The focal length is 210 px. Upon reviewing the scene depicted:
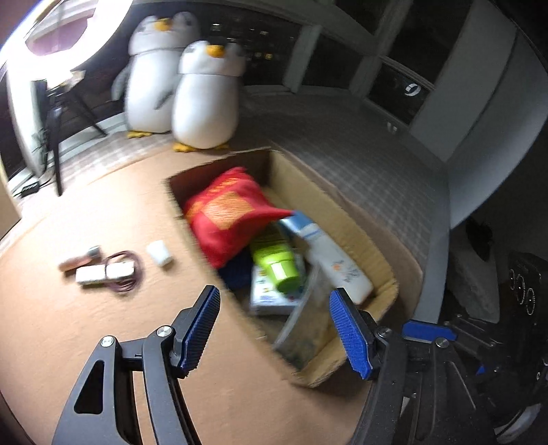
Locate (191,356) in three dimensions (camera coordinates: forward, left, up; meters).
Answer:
(0.068, 0.033, -0.049)

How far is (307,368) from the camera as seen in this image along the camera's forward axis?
0.180m

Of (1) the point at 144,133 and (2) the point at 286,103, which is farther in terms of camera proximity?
(2) the point at 286,103

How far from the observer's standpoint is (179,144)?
33.9 centimetres

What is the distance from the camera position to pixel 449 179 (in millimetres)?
762

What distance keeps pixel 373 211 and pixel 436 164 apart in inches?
34.23

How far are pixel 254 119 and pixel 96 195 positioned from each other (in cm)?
41.0

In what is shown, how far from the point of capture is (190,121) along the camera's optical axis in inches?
11.36

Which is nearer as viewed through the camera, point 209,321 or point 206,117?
point 209,321

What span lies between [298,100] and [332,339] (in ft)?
2.553

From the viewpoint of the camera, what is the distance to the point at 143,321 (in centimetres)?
17.8

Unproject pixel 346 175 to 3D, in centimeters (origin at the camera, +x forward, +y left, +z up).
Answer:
(43.6, -15.6, 12.8)

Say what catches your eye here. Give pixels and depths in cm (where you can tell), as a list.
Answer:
- smooth white plastic bottle [336, 264]: 24.1 cm
- cardboard box [355, 242]: 25.7 cm
- glossy green plastic tube [277, 260]: 20.0 cm
- soft matt tan mat [103, 329]
- red cloth bag [229, 212]: 19.9 cm

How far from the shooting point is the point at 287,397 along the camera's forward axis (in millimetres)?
171

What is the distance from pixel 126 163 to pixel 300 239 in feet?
1.075

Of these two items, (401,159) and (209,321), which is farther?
(401,159)

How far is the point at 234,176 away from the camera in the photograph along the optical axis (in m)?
0.246

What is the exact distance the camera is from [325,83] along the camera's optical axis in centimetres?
90.3
